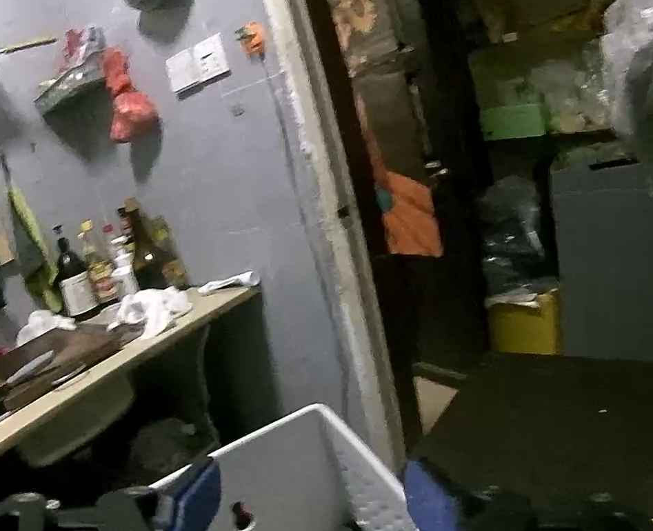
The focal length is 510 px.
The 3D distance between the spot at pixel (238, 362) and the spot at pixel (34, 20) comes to 1.20 m.
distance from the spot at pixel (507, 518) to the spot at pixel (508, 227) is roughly 1.84 m
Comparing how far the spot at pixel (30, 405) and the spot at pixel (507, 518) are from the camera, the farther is the spot at pixel (30, 405).
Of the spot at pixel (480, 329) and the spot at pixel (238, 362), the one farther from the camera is the spot at pixel (480, 329).
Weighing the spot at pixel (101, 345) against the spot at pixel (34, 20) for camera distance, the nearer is the spot at pixel (101, 345).
